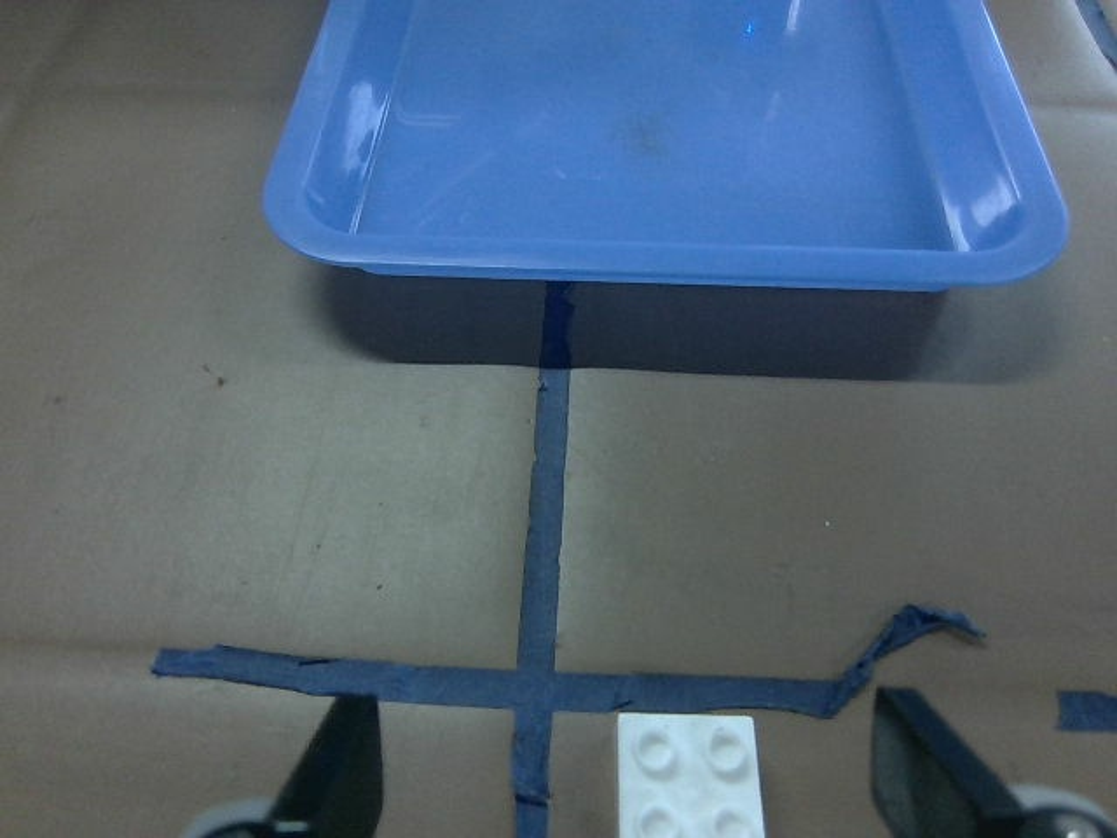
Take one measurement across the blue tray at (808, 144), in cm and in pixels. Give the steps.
Actual span ≈ 26.1 cm
Edges: (280, 144), (1039, 144)
Apparent span = 1039 - 280 = 759 px
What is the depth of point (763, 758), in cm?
20.2
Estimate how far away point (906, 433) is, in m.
0.25
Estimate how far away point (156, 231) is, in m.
0.31
